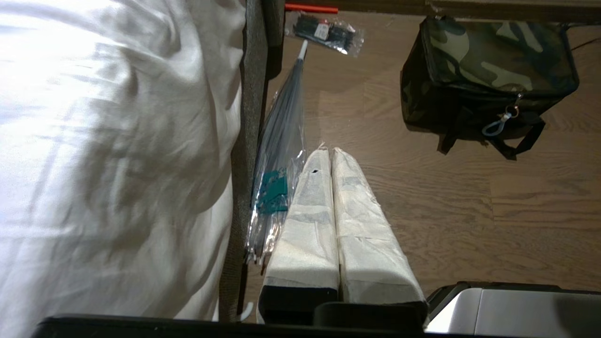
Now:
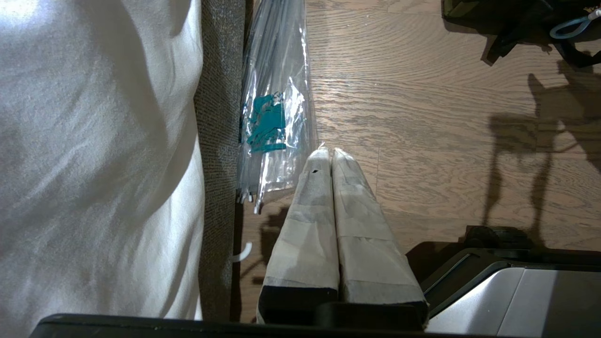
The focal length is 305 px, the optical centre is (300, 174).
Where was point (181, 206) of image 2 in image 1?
[218, 213]
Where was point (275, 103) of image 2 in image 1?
[279, 176]
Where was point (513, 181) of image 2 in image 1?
[481, 245]
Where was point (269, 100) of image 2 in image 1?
[275, 174]
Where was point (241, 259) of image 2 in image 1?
[242, 319]
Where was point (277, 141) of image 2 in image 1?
[280, 204]
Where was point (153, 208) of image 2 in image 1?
[204, 206]
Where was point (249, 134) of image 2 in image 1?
[257, 201]
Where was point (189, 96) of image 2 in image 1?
[231, 143]
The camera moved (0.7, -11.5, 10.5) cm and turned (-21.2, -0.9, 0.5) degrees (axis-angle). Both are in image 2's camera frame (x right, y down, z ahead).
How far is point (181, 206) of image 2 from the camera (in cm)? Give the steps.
Match in image 1: (218, 213)
Lens distortion: small
Corrected for the turn = (218, 213) rotated by (21.2, 0.9, -0.5) degrees = (221, 99)
Shift in y = 99 - 206 = -107 px
Pixels from centre = 99 - 174 = -75 px
Depth = (focal length × move down - pixels from centre × move ahead) / shift = (305 × (-11.5) - (-75) × 10.5) / (-107) = (-3507.5 - (-787.5)) / (-107) = -2720 / (-107) = 25.4 cm
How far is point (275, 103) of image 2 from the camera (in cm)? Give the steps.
Match in image 1: (279, 176)
Lens distortion: small
Corrected for the turn = (279, 176) rotated by (21.2, 0.9, -0.5) degrees = (282, 58)
Shift in y = 58 - 103 = -45 px
Pixels from centre = 58 - 174 = -116 px
Depth = (focal length × move down - pixels from centre × move ahead) / shift = (305 × (-11.5) - (-116) × 10.5) / (-45) = (-3507.5 - (-1218)) / (-45) = -2289.5 / (-45) = 50.9 cm
